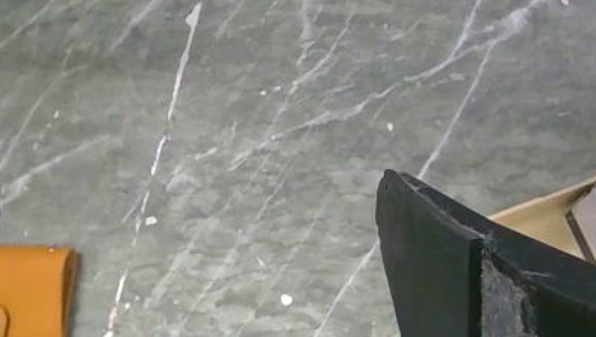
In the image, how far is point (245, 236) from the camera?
1.468 ft

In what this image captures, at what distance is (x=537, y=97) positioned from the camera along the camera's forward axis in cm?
43.1

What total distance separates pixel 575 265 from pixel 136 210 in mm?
408

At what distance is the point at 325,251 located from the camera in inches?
17.03

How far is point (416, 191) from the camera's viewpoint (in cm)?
12.9

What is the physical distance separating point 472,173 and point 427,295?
318 mm

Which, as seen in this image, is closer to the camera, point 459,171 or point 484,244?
point 484,244

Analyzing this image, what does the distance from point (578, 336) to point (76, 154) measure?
0.468 meters

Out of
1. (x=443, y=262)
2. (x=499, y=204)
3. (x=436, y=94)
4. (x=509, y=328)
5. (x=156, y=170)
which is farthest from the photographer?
(x=156, y=170)

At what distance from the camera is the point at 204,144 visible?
47.4 cm

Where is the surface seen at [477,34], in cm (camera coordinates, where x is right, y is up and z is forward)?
(11.8, 9.1, 45.2)

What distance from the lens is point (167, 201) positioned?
468mm

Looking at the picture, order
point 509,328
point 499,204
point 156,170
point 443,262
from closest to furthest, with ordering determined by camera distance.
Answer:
1. point 509,328
2. point 443,262
3. point 499,204
4. point 156,170

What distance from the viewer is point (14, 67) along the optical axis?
1.761 ft

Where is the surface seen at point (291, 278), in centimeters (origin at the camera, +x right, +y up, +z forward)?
(-0.6, -7.0, 43.3)

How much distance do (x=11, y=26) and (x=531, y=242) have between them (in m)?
0.550

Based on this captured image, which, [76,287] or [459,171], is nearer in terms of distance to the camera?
[459,171]

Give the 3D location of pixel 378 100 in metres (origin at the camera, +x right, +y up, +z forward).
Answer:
(0.053, 0.047, 0.454)

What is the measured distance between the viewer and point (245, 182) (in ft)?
1.503

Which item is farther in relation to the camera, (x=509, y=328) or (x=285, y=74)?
(x=285, y=74)

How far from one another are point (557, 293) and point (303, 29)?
418mm

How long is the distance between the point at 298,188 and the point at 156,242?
4.24 inches

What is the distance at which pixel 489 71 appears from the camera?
443 mm
